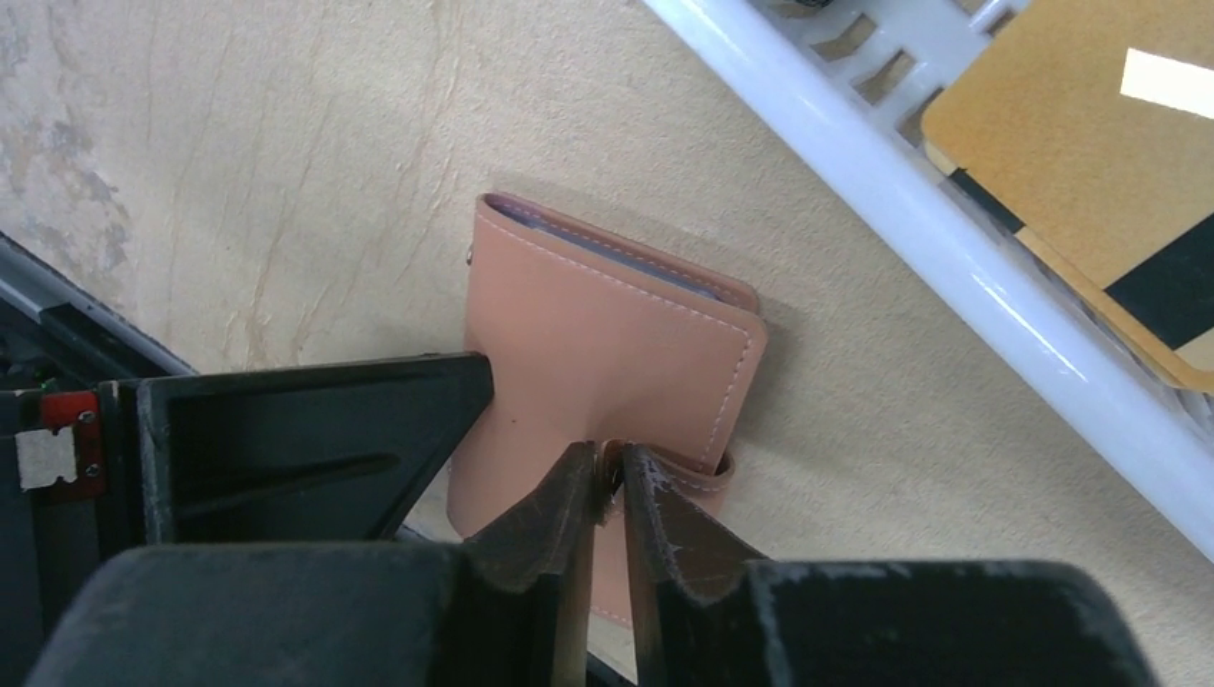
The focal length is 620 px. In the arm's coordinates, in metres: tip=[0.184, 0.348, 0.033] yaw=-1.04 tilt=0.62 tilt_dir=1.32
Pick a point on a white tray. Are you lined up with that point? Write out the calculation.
White tray: at (1144, 422)
Where the gripper would land if lowered vertically: (652, 418)
Offset right in the image ≈ 0.089 m
Offset up in the image ≈ 0.041 m
Image right, in the arm's axes = (cos(yaw), sin(yaw)) = (cos(-1.04), sin(-1.04)) = (0.506, -0.862)
Image up, in the arm's axes = (-sin(yaw), cos(yaw)) = (0.862, 0.506)
Move = offset right · image right + offset up · image up = 0.089 · (0.506, -0.862) + 0.041 · (0.862, 0.506) = (0.080, -0.056) m
Goal = tip + move = (0.184, 0.348) + (0.080, -0.056) = (0.264, 0.292) m
Length of the move = √(0.080² + (-0.056)²) = 0.098 m
Lined up (within 0.02 m)? 0.098 ≥ 0.02, so no
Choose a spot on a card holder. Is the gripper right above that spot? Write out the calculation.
Card holder: at (617, 332)
Where the gripper would land if lowered vertically: (652, 418)
Offset right in the image ≈ -0.001 m
Offset up in the image ≈ 0.031 m
Image right, in the arm's axes = (cos(yaw), sin(yaw)) = (cos(-1.04), sin(-1.04)) = (0.506, -0.862)
Image up, in the arm's axes = (-sin(yaw), cos(yaw)) = (0.862, 0.506)
Move = offset right · image right + offset up · image up = -0.001 · (0.506, -0.862) + 0.031 · (0.862, 0.506) = (0.026, 0.017) m
Goal = tip + move = (0.184, 0.348) + (0.026, 0.017) = (0.210, 0.365) m
Length of the move = √(0.026² + 0.017²) = 0.031 m
Lined up (within 0.02 m)? 0.031 ≥ 0.02, so no
